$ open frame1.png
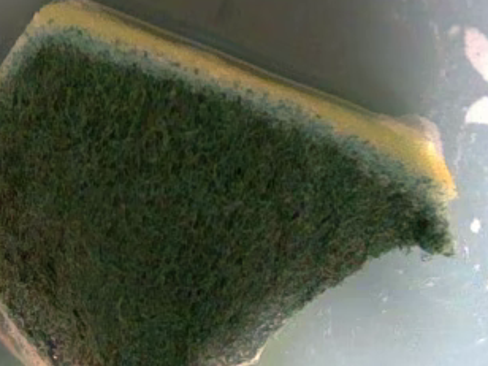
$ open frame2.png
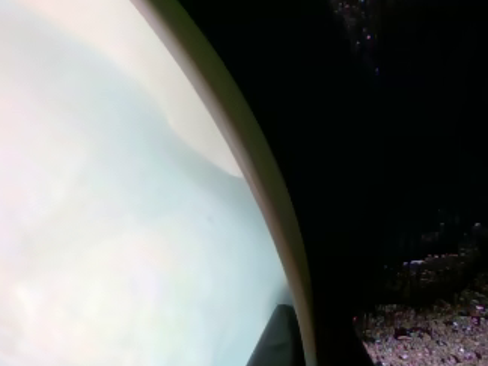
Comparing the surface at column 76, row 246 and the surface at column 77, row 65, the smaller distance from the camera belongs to the surface at column 77, row 65.
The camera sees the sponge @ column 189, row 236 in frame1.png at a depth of 8.4 cm.
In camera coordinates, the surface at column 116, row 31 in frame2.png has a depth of 8.4 cm.
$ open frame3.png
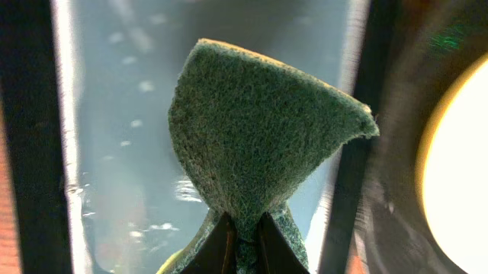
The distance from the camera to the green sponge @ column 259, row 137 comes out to 8.1 cm.
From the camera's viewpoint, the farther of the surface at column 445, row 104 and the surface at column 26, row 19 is the surface at column 445, row 104.
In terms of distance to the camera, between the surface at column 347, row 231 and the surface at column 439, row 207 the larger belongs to the surface at column 439, row 207.
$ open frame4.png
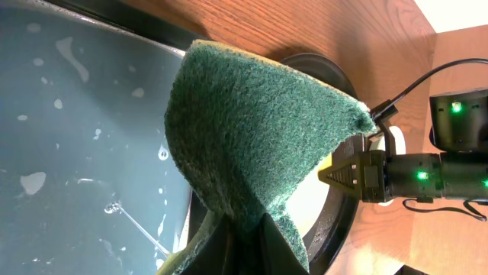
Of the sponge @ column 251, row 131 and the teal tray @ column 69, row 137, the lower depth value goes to the sponge.
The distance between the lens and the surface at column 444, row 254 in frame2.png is 8.2 cm.
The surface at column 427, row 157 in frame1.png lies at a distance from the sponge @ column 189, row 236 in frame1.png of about 4.4 cm.
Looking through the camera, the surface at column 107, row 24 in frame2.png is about 8.4 cm away.
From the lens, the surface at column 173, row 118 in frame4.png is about 9.3 cm away.
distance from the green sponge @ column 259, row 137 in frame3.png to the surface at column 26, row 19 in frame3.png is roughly 13.6 cm
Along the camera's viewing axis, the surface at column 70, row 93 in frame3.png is 15.0 cm out.
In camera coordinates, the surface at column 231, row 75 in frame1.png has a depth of 8.6 cm.
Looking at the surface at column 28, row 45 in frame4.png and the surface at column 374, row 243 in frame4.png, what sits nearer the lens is the surface at column 28, row 45 in frame4.png.
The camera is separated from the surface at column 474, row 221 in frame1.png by 10.6 cm.
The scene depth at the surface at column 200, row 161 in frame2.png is 8.8 cm.
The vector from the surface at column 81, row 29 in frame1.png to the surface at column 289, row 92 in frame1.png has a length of 3.5 cm.
